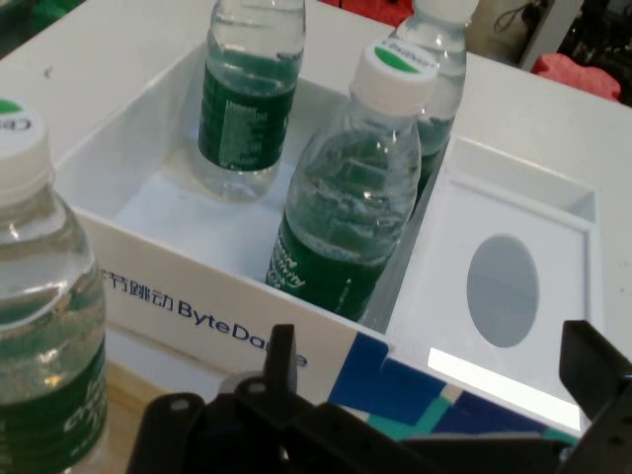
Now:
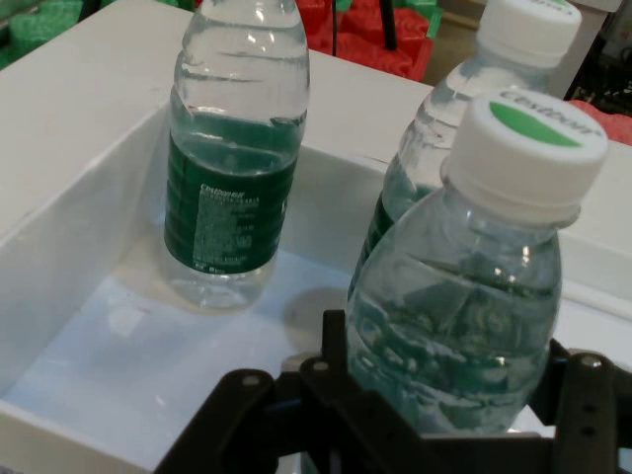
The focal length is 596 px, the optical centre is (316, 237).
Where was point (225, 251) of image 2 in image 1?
[242, 153]
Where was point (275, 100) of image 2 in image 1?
[280, 41]
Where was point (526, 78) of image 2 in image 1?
[448, 31]
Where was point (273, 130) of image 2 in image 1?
[278, 63]
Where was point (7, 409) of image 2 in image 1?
[112, 225]
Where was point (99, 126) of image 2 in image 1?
[141, 61]
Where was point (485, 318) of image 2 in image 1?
[390, 168]
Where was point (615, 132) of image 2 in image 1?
[586, 83]
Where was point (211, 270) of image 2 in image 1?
[232, 167]
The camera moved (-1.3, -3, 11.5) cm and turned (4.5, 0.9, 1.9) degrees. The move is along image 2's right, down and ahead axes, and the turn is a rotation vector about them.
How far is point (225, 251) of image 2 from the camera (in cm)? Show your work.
Same point in image 1: (242, 153)
Lens distortion: small
With the camera's turn undone = (242, 153) rotated by (-4.5, -0.9, -1.9) degrees = (231, 203)
Parallax in y = 203 − 251 = -48 px
Pixels from centre = 203 − 237 = -34 px
Depth = (focal length × move down − pixels from centre × move ahead) ÷ parallax = (596 × (-3) − (-34) × 11.5) ÷ (-48) = (-1788 − (-391)) ÷ (-48) = -1397 ÷ (-48) = 29.1 cm
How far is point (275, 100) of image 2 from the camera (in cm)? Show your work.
Same point in image 1: (280, 41)
Lens distortion: small
With the camera's turn undone = (280, 41) rotated by (-4.5, -0.9, -1.9) degrees = (266, 93)
Parallax in x = 266 − 275 = -9 px, too small to triangulate
Estimated depth ≈ 24.6 cm
